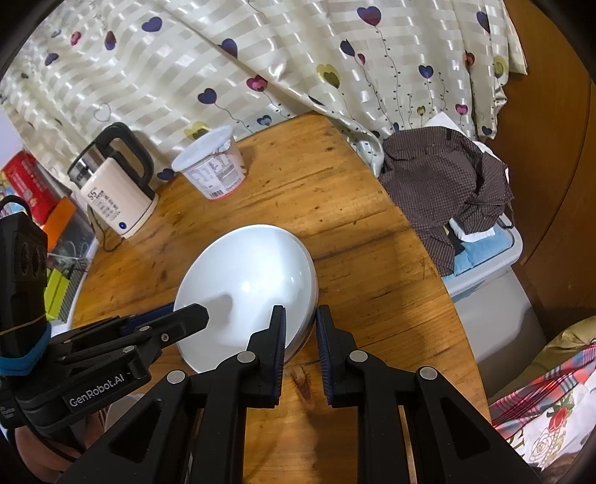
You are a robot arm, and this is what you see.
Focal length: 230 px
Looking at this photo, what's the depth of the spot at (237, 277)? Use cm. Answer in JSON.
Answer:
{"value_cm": 17.8}
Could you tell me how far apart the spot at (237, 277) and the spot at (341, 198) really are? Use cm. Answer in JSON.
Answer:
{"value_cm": 15.6}
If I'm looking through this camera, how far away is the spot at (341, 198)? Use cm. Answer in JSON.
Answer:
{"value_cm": 26.2}
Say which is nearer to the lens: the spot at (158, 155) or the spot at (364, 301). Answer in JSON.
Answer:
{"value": "spot at (364, 301)"}
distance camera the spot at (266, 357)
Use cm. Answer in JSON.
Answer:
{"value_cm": 8.0}
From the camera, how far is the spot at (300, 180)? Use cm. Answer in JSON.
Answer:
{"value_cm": 31.1}
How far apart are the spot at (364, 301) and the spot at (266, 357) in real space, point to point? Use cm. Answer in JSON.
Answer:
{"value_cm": 12.3}
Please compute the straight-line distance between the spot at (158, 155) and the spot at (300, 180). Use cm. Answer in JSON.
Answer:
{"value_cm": 41.1}
